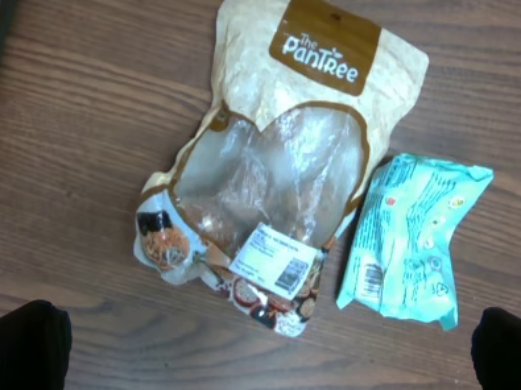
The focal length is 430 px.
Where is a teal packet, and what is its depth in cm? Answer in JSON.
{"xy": [426, 191], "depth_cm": 28.5}
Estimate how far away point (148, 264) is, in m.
0.278
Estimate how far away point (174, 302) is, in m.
0.304
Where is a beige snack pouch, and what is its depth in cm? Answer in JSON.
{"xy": [247, 211], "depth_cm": 27.4}
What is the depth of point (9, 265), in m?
0.296
